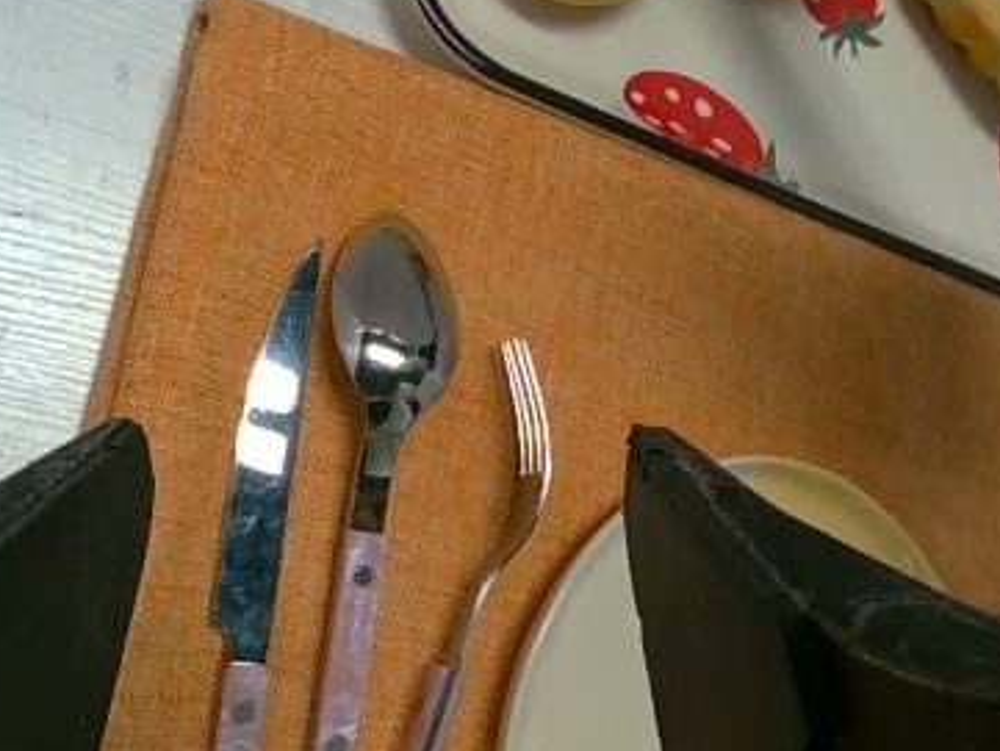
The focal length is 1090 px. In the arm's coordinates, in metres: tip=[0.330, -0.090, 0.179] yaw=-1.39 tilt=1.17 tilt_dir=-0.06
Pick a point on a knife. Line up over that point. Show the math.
Knife: pixel (250, 563)
Spot straight below the gripper: (112, 504)
Error right in the picture ~ 0.037 m
Error up in the picture ~ -0.015 m
Picture right, in the arm's axes = (cos(yaw), sin(yaw)) = (cos(-1.39), sin(-1.39)) = (0.180, -0.984)
Picture up, in the arm's axes = (-sin(yaw), cos(yaw)) = (0.984, 0.180)
Move = error right * picture right + error up * picture up = 0.037 * (0.180, -0.984) + (-0.015) * (0.984, 0.180) = (-0.008, -0.039) m
Target = tip + move = (0.330, -0.090) + (-0.008, -0.039) = (0.322, -0.129) m
Length of the move = sqrt((-0.008)**2 + (-0.039)**2) = 0.040 m
Already lined up (within 0.02 m)? 0.040 >= 0.02, so no
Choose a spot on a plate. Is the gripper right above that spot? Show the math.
Plate: pixel (860, 120)
Spot straight below the gripper: (112, 504)
Error right in the picture ~ 0.288 m
Error up in the picture ~ 0.164 m
Picture right, in the arm's axes = (cos(yaw), sin(yaw)) = (cos(-1.39), sin(-1.39)) = (0.180, -0.984)
Picture up, in the arm's axes = (-sin(yaw), cos(yaw)) = (0.984, 0.180)
Move = error right * picture right + error up * picture up = 0.288 * (0.180, -0.984) + 0.164 * (0.984, 0.180) = (0.213, -0.254) m
Target = tip + move = (0.330, -0.090) + (0.213, -0.254) = (0.543, -0.344) m
Length of the move = sqrt(0.213**2 + (-0.254)**2) = 0.331 m
Lined up (within 0.02 m)? 0.331 >= 0.02, so no
